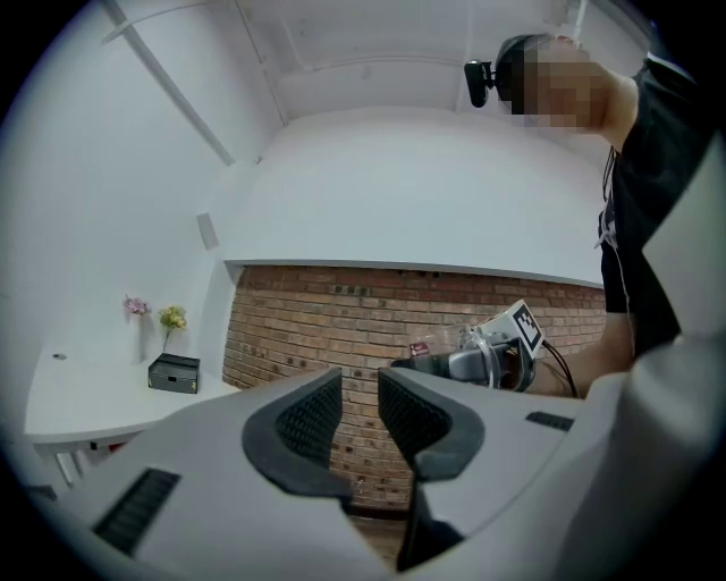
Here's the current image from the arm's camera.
Prompt: Tell me the distance from the viewpoint to the surface at (312, 245). Roughly is fine.
Response: 82 centimeters, roughly.

Prompt: Depth to the surface at (407, 432), please. Roughly is fine.
Response: The depth is 8 centimeters.

Prompt: I want to know how far the surface at (304, 227) is from the camera. Roughly is fine.
Response: 86 centimeters, roughly.

Prompt: How far is the surface at (410, 309) from where the picture was taken? Roughly is fine.
Response: The camera is 82 centimeters from the surface at (410, 309).

Prompt: Distance, the surface at (353, 274) to the surface at (440, 203)? Roughly is fine.
Response: Close to 60 centimeters.

Prompt: What's the depth of the surface at (425, 293) in this frame? Roughly is fine.
Response: 83 centimeters.

Prompt: i need the depth for the surface at (353, 274)
Roughly is fine.
Response: It's about 91 centimeters away.

